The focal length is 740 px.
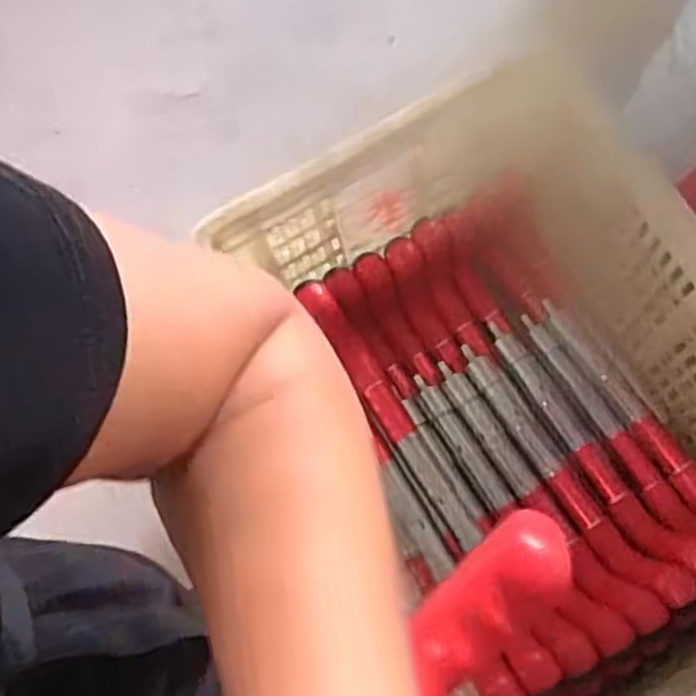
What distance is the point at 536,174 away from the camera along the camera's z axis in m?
0.711

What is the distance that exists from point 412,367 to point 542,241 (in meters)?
0.188

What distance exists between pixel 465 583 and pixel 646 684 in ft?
1.392

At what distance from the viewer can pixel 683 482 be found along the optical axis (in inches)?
27.19

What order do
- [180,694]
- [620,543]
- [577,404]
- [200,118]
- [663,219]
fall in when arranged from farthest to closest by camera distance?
[200,118], [577,404], [620,543], [663,219], [180,694]

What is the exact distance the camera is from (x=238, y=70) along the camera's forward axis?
3.494ft

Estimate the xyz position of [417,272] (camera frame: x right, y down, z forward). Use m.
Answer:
(0.074, -0.077, 0.762)

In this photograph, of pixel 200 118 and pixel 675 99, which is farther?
pixel 200 118

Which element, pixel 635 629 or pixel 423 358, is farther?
pixel 423 358

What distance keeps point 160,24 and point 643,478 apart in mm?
812

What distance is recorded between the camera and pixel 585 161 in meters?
0.661

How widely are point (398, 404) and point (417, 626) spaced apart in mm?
457

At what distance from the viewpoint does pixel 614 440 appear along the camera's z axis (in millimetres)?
726

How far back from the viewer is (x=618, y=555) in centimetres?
65.6

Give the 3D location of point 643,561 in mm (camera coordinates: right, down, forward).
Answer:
(271, 197, 644)

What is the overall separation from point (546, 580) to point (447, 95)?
1.494ft

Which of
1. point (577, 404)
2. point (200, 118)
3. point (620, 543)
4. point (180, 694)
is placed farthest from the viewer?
point (200, 118)

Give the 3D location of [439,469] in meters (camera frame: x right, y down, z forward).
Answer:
(0.092, 0.121, 0.723)

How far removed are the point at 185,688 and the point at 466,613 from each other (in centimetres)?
18.0

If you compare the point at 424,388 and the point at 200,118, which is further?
the point at 200,118

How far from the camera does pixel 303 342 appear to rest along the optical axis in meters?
0.261

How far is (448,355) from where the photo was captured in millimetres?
798

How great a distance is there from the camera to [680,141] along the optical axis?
2.396ft
